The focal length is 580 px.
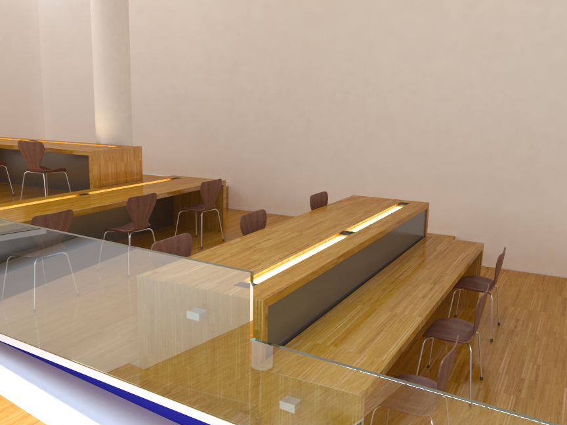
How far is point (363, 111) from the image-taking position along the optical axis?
712 centimetres

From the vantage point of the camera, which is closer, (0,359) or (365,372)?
(365,372)

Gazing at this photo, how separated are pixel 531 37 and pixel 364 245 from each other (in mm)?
3646

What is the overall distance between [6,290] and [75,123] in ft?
20.5

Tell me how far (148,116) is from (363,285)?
223 inches

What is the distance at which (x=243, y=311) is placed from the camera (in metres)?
2.64

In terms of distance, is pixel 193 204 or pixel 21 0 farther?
pixel 21 0

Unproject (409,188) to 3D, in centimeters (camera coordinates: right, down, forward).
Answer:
(151, -29, 701)

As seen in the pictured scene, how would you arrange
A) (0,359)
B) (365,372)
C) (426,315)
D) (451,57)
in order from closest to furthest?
(365,372) → (426,315) → (0,359) → (451,57)

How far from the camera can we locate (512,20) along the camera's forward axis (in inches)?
245

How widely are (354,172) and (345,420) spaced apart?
5.09 m

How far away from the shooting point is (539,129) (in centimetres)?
626

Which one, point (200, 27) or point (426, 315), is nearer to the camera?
point (426, 315)

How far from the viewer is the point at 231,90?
7929 millimetres

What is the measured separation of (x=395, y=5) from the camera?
675 cm

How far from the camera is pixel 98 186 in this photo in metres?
6.00

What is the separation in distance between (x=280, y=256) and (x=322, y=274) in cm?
29

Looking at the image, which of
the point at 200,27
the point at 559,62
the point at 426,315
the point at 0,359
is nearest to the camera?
the point at 426,315

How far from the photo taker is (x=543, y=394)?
3.79 metres

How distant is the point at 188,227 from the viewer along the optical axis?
6964 millimetres

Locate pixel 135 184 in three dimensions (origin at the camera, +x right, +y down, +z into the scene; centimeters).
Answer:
(-160, -30, 626)

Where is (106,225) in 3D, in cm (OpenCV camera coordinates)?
(-186, 14, 610)

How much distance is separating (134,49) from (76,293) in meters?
6.12
